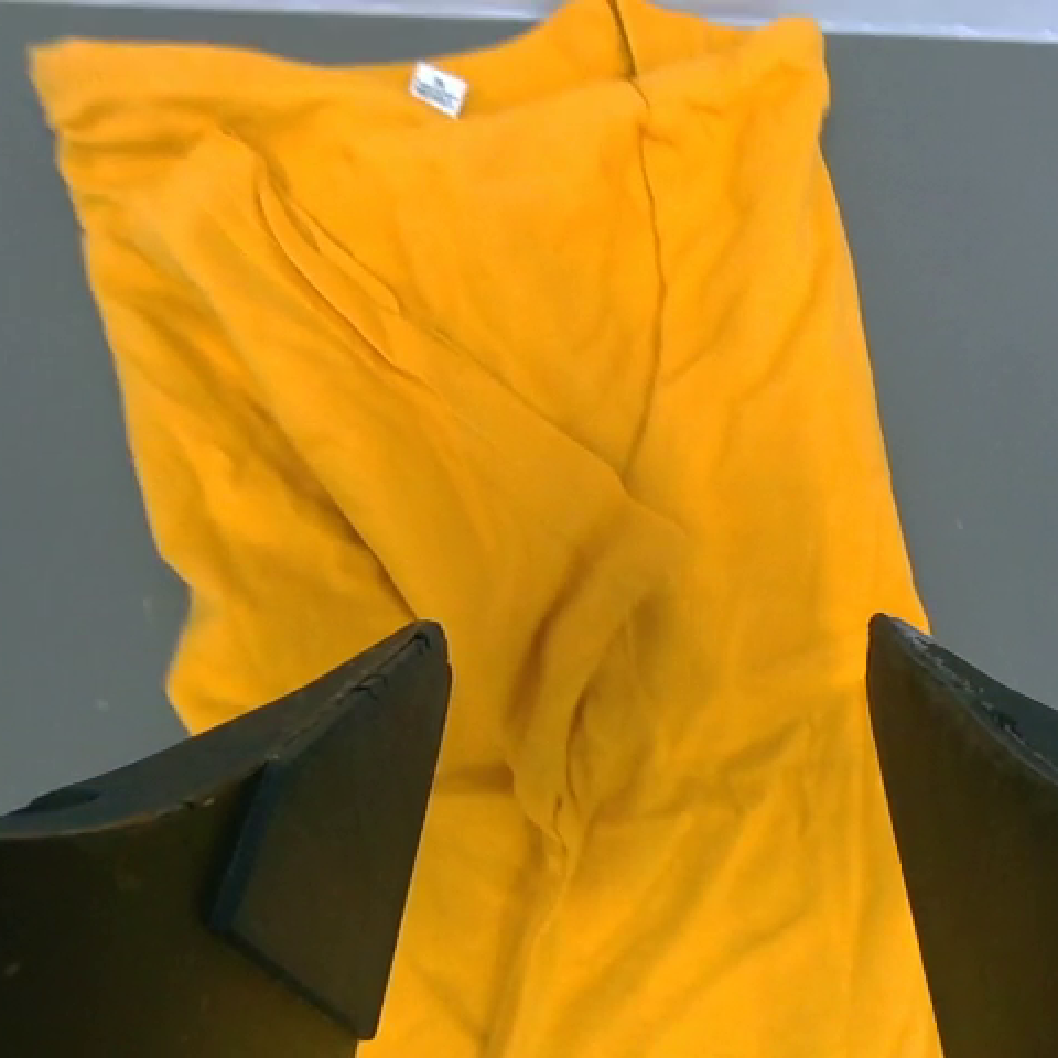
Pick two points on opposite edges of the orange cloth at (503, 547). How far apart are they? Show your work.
True size ≈ 17.3 cm
Opposite edges: (193, 602), (887, 480)
Size in the image = √((887 - 193)² + (602 - 480)²) = 705 px
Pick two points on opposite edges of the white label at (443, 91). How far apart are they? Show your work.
True size ≈ 1.5 cm
Opposite edges: (412, 76), (463, 101)
Size in the image = √((463 - 412)² + (101 - 76)²) = 57 px
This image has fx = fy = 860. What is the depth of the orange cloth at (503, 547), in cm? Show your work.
Depth = focal length × true size / size in the image = 860 × 17.3 / 705 = 21.1 cm
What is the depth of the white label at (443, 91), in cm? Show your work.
Depth = focal length × true size / size in the image = 860 × 1.5 / 57 = 22.6 cm
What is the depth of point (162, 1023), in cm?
6.9
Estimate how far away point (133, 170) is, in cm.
21.2
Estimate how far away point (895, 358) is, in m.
0.256
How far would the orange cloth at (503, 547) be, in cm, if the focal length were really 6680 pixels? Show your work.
Depth = focal length × true size / size in the image = 6680 × 17.3 / 705 = 163.9 cm
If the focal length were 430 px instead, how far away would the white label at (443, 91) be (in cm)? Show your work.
Depth = focal length × true size / size in the image = 430 × 1.5 / 57 = 11.3 cm
